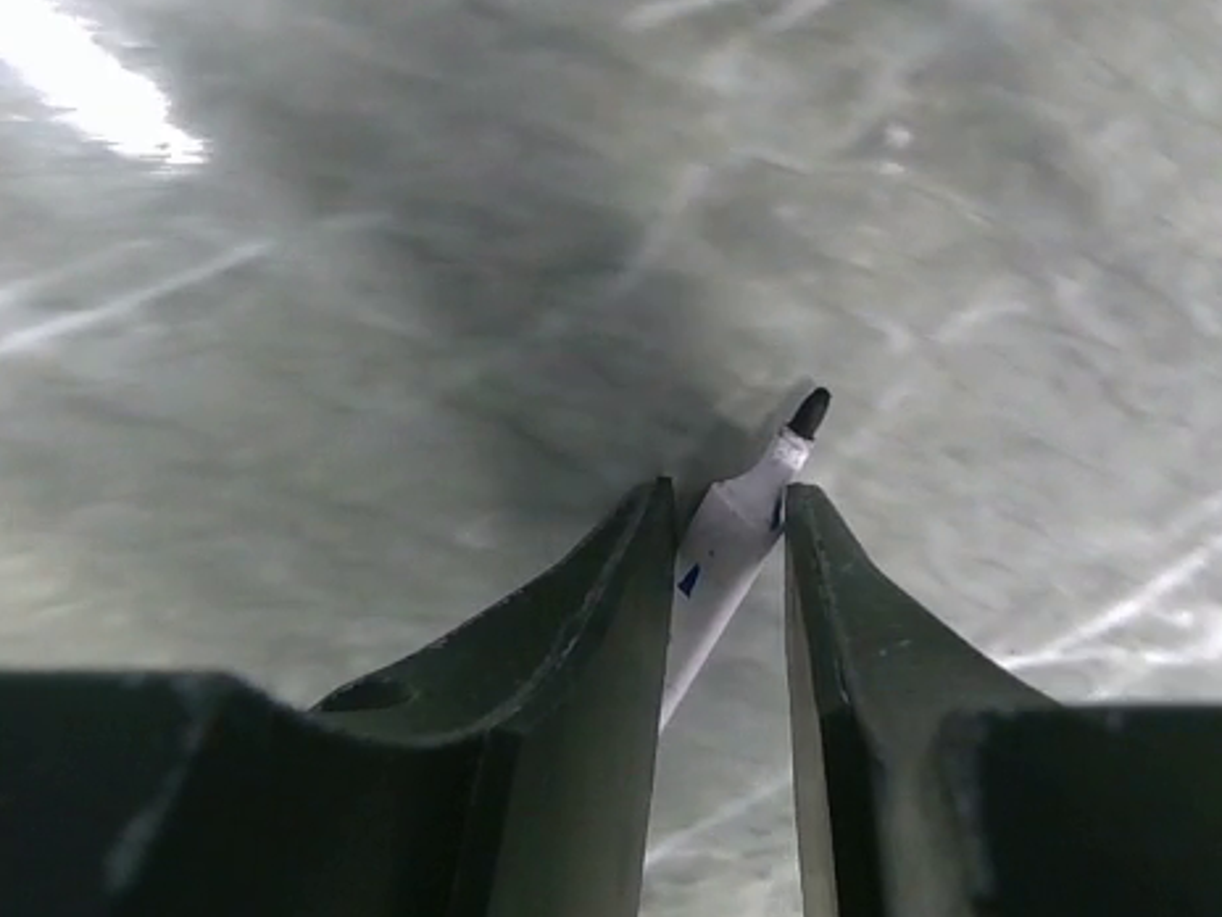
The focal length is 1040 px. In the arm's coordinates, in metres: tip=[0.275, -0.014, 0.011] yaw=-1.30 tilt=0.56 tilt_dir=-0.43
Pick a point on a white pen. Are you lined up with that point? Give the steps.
White pen: at (733, 533)
Where the gripper would land: (727, 503)
Offset right in the image ≈ 0.001 m
Offset up in the image ≈ -0.005 m
Image right, in the arm's axes = (cos(yaw), sin(yaw)) = (cos(-1.30), sin(-1.30)) = (0.267, -0.964)
Image up, in the arm's axes = (-sin(yaw), cos(yaw)) = (0.964, 0.267)
Move = offset right · image right + offset up · image up = 0.001 · (0.267, -0.964) + (-0.005) · (0.964, 0.267) = (-0.005, -0.002) m
New position = tip + move = (0.275, -0.014) + (-0.005, -0.002) = (0.270, -0.016) m
Length of the move = √((-0.005)² + (-0.002)²) = 0.005 m
Lined up (within 0.02 m)? 0.005 < 0.02, so yes
